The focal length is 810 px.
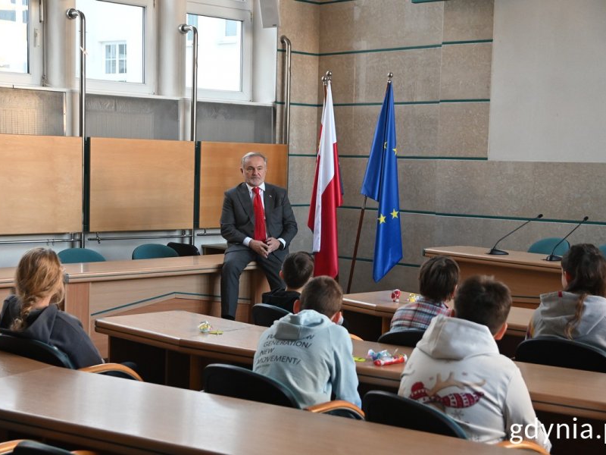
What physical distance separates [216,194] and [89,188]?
1.24 meters

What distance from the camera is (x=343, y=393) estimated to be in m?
2.72

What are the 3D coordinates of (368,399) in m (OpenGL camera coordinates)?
(0.19, -0.49, -2.33)

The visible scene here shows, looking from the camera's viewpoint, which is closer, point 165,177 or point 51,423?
point 51,423

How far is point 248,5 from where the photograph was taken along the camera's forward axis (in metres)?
7.93

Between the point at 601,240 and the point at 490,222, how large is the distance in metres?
0.94

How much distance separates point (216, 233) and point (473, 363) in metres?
5.38

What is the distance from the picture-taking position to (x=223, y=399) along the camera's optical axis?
2426 mm

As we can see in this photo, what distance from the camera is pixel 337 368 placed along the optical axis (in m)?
2.72

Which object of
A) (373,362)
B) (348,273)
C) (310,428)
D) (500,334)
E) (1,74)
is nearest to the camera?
(310,428)

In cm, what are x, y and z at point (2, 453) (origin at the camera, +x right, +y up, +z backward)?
(-80, -60, -214)

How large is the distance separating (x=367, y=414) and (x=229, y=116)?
5654mm

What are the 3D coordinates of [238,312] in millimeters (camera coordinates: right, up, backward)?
(-496, -647, -6169)

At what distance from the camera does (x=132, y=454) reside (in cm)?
204

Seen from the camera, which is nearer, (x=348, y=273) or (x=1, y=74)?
(x=1, y=74)

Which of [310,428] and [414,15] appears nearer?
[310,428]

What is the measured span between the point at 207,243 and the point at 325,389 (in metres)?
4.93

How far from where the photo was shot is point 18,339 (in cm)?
294

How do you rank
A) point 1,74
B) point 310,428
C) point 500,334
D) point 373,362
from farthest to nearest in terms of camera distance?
point 1,74, point 373,362, point 500,334, point 310,428

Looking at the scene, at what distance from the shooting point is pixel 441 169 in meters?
7.18

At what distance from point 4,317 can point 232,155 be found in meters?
4.30

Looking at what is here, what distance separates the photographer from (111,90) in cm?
699

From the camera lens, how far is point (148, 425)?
6.96 ft
